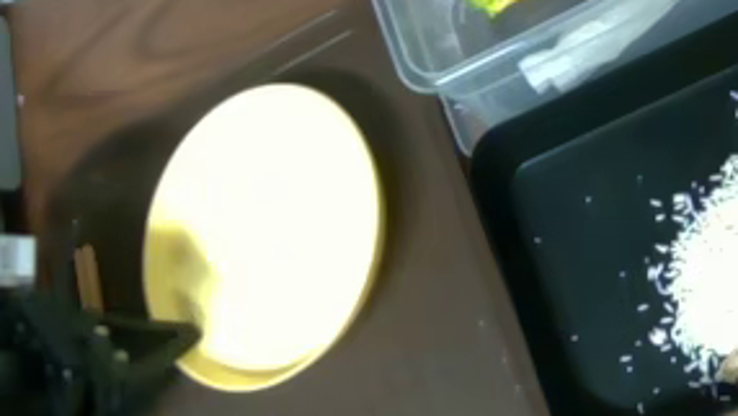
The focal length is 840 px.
Prompt: In this picture, how far from the camera is point (241, 78) in cm? Tell me briefly.
Response: Point (241, 78) appears at a camera distance of 60.1 centimetres.

Prompt: distance from camera to point (561, 156) in cm? Tell me briefly.
Response: In camera coordinates, point (561, 156) has a depth of 47.4 centimetres.

Prompt: what depth is point (592, 138) at
[cm] Tell me briefly.
Response: Point (592, 138) has a depth from the camera of 46.7 centimetres.

Prompt: Find the depth of point (568, 125). [cm] Tell me briefly.
Response: From the viewpoint of this photo, point (568, 125) is 46.6 centimetres away.

Prompt: How far would I have to move to get from point (241, 78) to point (561, 156) in a straight line in cm? Tell me briefly.
Response: The direct distance between point (241, 78) and point (561, 156) works out to 24.0 centimetres.

Prompt: Estimate how far from the lens point (83, 324) is. [cm] Tell me briefly.
Response: The range from the camera to point (83, 324) is 49.0 centimetres.

Prompt: distance from point (568, 125) to point (501, 360) in cm? Tell me briefly.
Response: As the crow flies, point (568, 125) to point (501, 360) is 13.7 centimetres.

Prompt: What's the distance between point (592, 138) and point (83, 324) in cm? Tell me briefly.
Response: distance from point (592, 138) to point (83, 324) is roughly 29.8 centimetres

